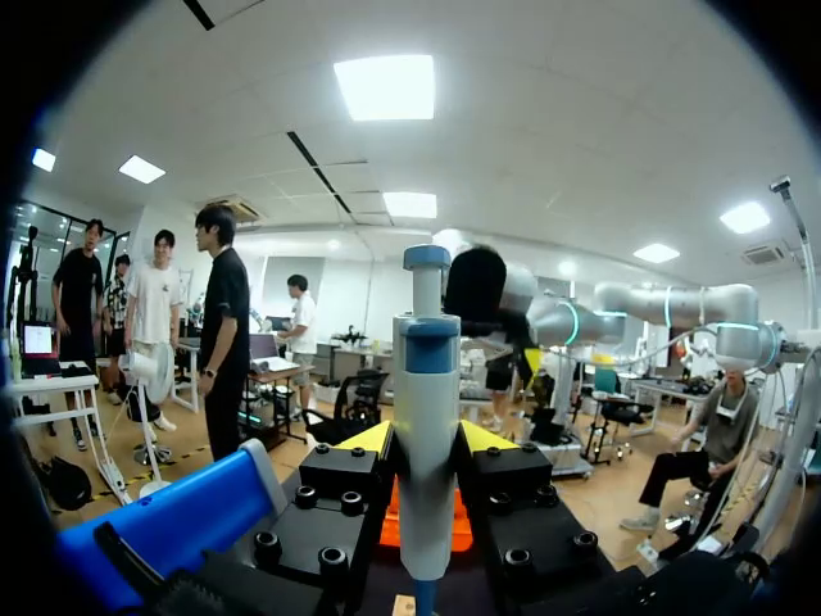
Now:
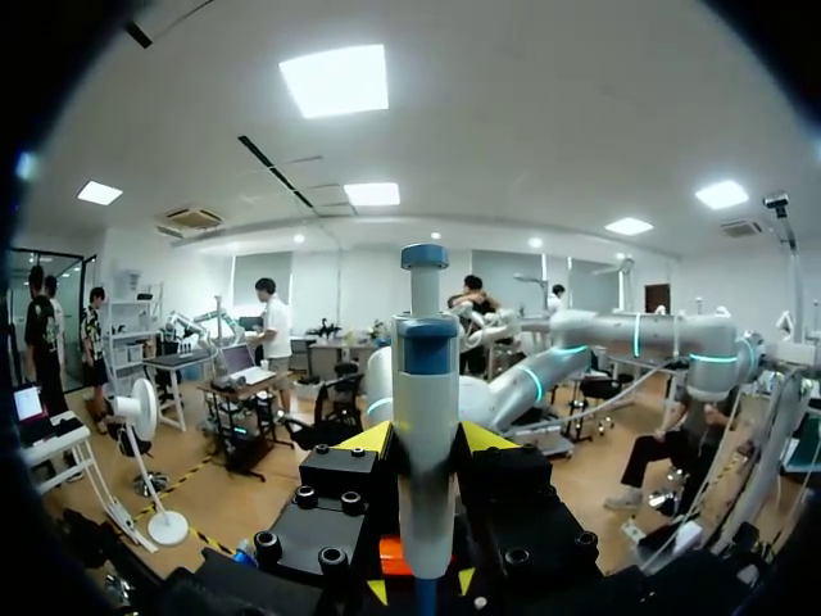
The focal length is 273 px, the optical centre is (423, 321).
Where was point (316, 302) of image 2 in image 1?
[344, 309]
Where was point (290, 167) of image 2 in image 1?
[333, 169]
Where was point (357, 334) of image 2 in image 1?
[382, 344]
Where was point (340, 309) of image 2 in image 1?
[367, 319]
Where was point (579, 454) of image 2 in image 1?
[597, 476]
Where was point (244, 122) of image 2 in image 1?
[293, 119]
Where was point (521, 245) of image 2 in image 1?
[552, 270]
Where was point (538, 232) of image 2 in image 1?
[569, 257]
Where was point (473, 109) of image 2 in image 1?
[512, 125]
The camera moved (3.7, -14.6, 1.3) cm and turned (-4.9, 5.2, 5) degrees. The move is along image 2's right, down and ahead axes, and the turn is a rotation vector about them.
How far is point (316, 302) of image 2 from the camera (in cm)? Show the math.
Same point in image 1: (344, 309)
Lens distortion: small
Without the rotation = (344, 309) rotated by (4.9, -5.2, -5) degrees = (314, 293)
Shift in y = 293 − 302 = -9 px, too small to triangulate
Depth by eye ≈ 513.7 cm
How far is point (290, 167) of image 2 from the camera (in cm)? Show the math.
Same point in image 1: (333, 169)
Lens distortion: too large to triangulate
Depth by eye ≈ 204.1 cm
